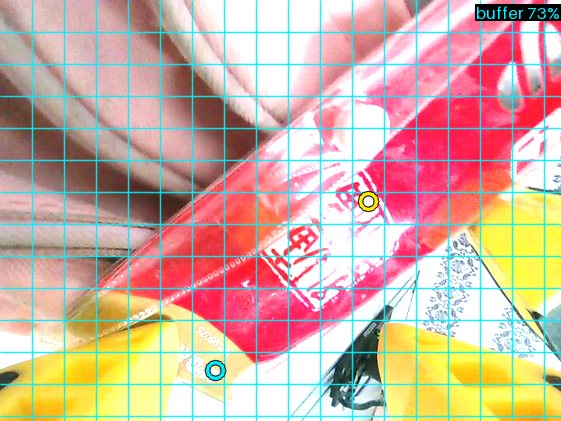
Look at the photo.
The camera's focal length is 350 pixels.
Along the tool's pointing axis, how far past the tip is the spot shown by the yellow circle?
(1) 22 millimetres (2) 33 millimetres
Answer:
(1) 22 millimetres
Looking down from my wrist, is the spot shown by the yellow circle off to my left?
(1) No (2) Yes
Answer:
(1) No
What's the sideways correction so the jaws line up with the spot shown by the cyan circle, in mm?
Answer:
left 20 millimetres
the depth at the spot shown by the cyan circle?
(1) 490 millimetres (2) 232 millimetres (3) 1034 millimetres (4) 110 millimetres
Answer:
(4) 110 millimetres
